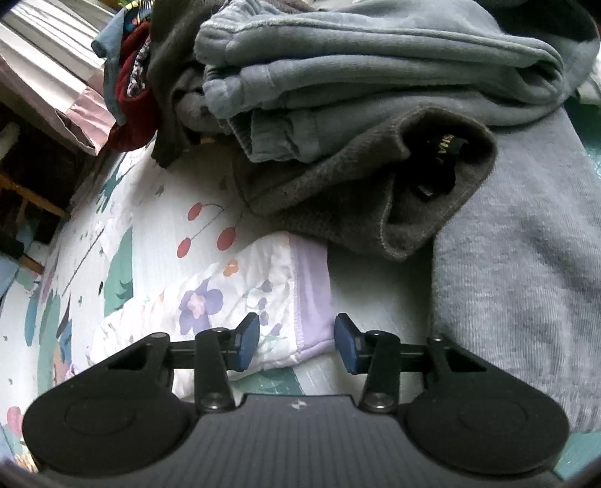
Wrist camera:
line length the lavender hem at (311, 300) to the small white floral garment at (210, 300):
9.8 centimeters.
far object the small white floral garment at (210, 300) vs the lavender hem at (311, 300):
The small white floral garment.
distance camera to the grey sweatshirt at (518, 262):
9.8 centimeters.
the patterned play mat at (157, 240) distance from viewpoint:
33.1 centimeters.
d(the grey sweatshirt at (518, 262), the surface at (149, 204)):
45.2 centimeters.
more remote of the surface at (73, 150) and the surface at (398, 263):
The surface at (73, 150).
